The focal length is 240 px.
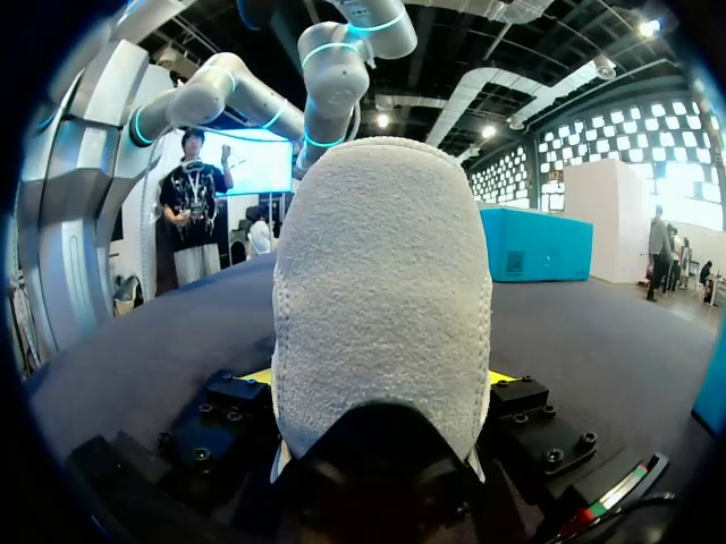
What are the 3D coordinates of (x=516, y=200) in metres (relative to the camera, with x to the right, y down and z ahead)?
(3.860, -2.196, 5.612)

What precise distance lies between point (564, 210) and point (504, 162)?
8.218ft

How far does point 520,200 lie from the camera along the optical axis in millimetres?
5465

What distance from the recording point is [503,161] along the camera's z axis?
18.917ft

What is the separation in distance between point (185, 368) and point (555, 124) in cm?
698.4

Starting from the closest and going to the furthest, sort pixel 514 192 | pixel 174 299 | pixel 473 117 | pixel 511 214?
1. pixel 174 299
2. pixel 511 214
3. pixel 473 117
4. pixel 514 192

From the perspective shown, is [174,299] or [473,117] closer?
[174,299]

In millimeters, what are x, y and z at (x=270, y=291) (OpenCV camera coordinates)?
(-176, 22, 363)

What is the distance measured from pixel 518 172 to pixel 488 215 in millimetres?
6762

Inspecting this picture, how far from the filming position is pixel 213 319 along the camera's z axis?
0.242 meters

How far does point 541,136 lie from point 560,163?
1.009m

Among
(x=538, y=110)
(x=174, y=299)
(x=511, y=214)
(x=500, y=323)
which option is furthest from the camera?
(x=538, y=110)

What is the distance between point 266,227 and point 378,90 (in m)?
4.119

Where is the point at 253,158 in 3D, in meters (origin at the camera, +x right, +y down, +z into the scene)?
(-1.125, -1.089, 1.744)

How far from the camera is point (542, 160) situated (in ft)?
14.707

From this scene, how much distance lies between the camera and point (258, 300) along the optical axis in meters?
0.313

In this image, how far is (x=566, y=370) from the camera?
14.1 centimetres

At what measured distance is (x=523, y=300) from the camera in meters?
0.311

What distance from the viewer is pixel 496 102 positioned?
4180mm

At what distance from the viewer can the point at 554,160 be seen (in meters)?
4.134

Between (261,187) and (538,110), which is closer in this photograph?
(261,187)

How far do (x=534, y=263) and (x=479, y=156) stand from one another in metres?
7.632

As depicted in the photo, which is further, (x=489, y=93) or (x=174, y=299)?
(x=489, y=93)
